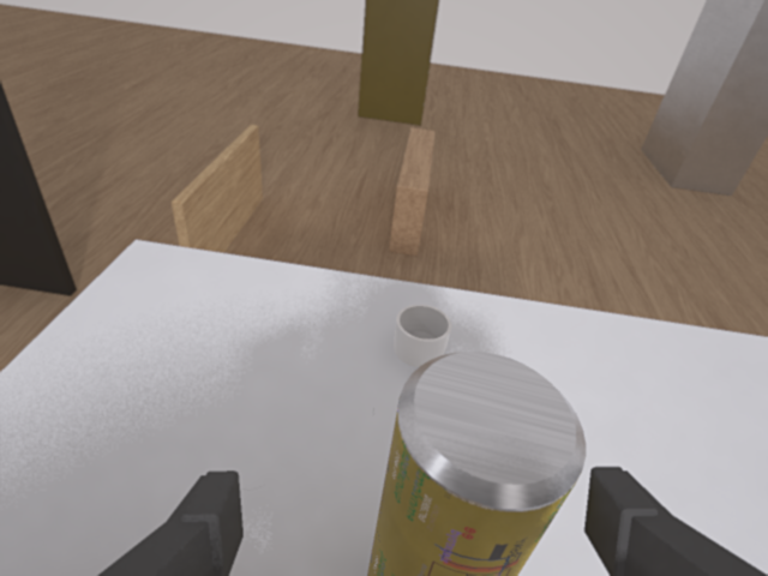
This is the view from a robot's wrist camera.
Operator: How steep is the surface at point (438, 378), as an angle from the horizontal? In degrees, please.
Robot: 0 deg
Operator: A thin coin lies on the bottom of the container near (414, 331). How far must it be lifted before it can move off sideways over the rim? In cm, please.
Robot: 2.3 centimeters
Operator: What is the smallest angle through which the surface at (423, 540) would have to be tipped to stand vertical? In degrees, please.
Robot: 0 deg
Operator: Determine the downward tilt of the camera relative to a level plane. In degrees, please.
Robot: 38 deg
